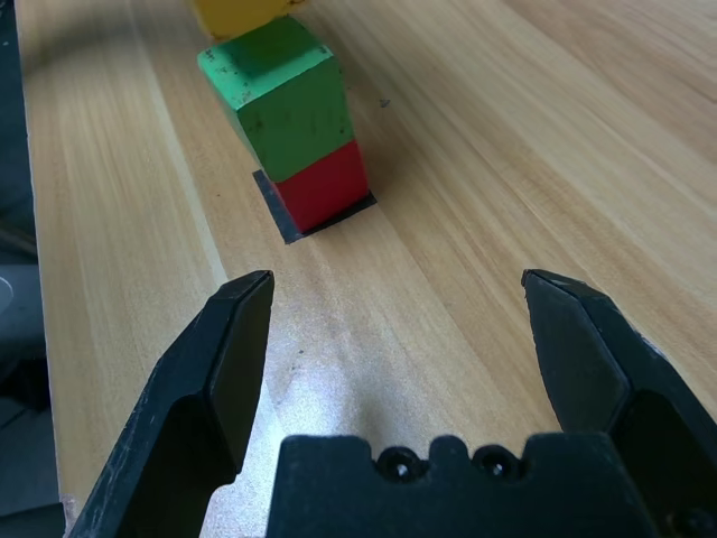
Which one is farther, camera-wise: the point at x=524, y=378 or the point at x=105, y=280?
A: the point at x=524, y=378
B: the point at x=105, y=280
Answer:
B
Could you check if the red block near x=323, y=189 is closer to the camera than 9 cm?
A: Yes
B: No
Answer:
B
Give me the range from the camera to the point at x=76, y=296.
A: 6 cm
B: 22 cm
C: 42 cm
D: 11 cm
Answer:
B
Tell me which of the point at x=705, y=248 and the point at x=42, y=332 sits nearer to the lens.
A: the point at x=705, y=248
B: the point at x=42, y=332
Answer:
A
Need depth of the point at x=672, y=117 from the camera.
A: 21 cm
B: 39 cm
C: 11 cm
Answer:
A
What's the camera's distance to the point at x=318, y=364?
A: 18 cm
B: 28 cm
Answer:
A
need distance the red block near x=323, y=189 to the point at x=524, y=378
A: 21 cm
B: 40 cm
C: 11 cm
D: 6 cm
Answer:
C
